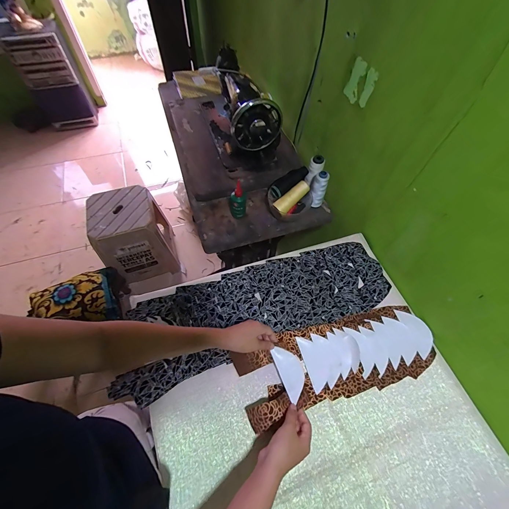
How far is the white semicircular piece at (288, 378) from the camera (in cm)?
50.5
